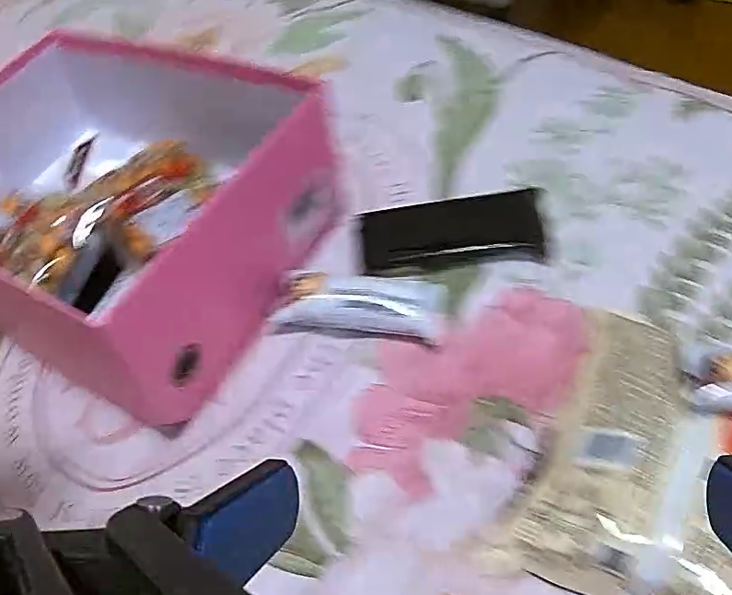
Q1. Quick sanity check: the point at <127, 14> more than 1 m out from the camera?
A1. Nope.

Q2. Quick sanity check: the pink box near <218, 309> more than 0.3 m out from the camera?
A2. Yep.

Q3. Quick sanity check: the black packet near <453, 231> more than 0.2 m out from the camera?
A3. Yep.

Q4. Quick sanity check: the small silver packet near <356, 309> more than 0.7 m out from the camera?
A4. Nope.

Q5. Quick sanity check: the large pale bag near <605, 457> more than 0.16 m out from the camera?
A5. Yep.

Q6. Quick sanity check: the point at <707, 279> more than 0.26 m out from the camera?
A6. Yep.

